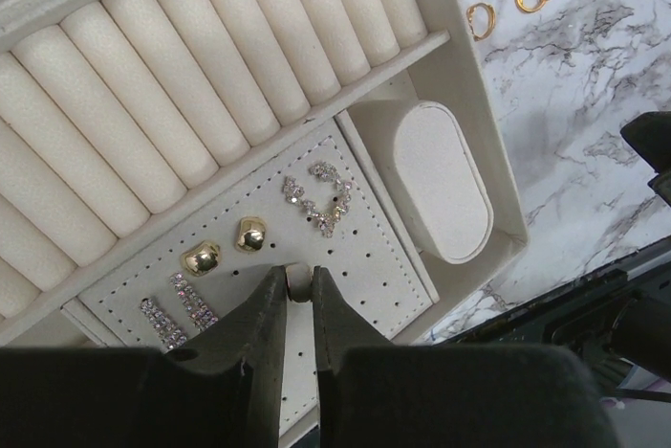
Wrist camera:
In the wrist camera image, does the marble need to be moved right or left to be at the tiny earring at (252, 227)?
Left.
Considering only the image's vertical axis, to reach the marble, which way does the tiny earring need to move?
Up.
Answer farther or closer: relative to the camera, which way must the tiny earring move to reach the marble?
Farther.
